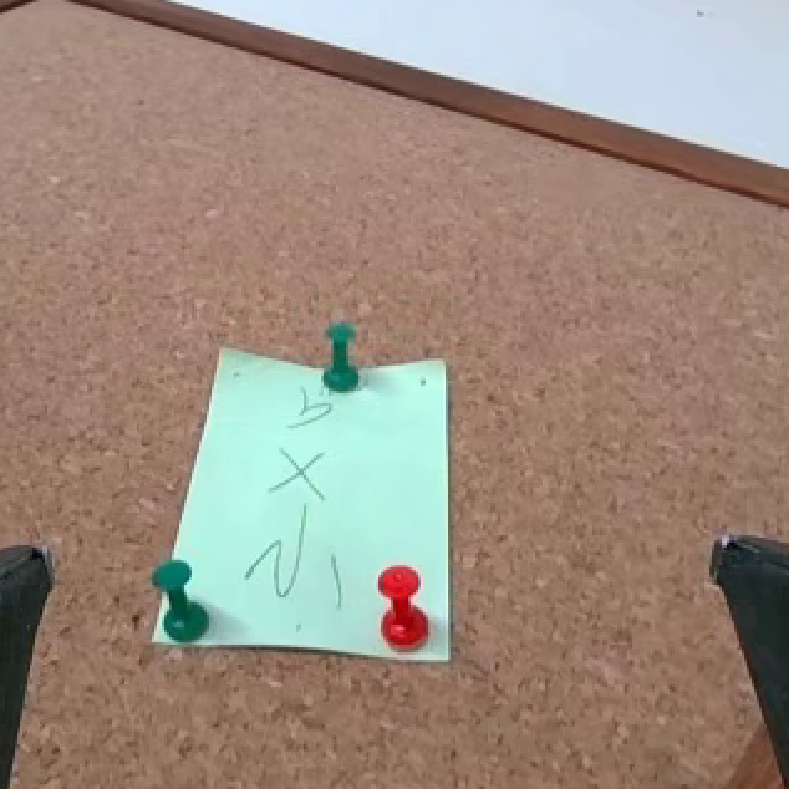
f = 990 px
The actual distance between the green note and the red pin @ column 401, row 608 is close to 3 centimeters.
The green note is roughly 5 centimeters across.
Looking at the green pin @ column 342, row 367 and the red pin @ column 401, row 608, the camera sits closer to the red pin.
